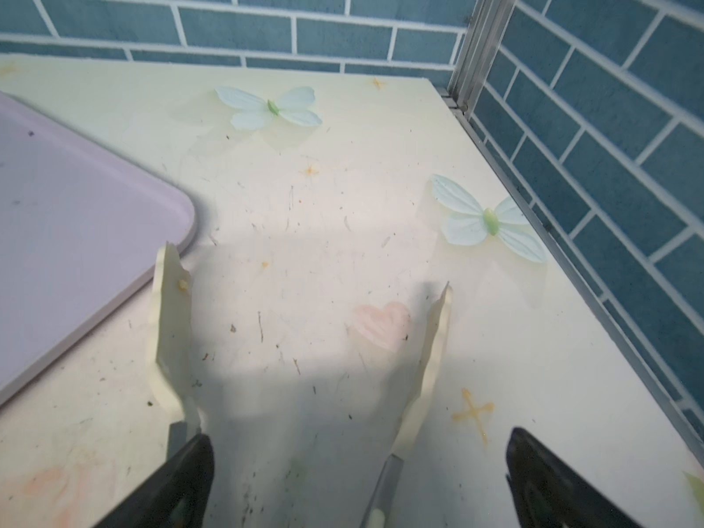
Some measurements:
> Not the pixel distance, the real one: how far is the lavender tray located at (16, 219) from point (415, 131), in cm?
Roughly 32.6 centimeters in a straight line.
> depth of the lavender tray located at (16, 219)
I need it in cm.
Roughly 18.9 centimeters.
> How far does the camera sit from point (448, 341), in cm?
Depth: 17.8 centimeters.
> What depth would a depth sensor at the camera report for point (485, 37), in cm?
Looks like 39.1 centimeters.
> Which of point (118, 126) or point (443, 468) is the shorter distance from the camera?
I'd say point (443, 468).
> Tell me how far it is between point (375, 264) and point (485, 37). I need it in cm.
My estimate is 36.1 centimeters.
> Depth-wise, which is further back, point (415, 131) or point (375, 264)?
I think point (415, 131).
> Estimate depth: point (259, 109). I need it in cm.
31.0 centimeters or so.
